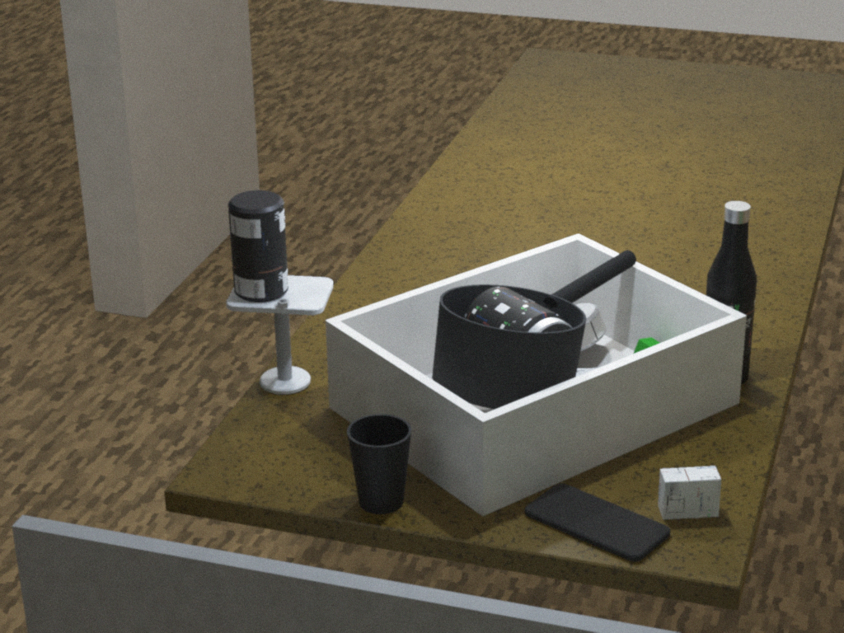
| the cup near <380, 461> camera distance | 1.81 metres. |
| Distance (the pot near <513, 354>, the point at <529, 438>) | 0.09 metres. |
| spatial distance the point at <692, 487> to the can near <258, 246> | 0.58 metres. |
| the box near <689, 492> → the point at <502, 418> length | 0.22 metres. |
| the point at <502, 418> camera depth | 1.81 metres. |
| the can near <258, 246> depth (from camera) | 1.99 metres. |
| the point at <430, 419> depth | 1.88 metres. |
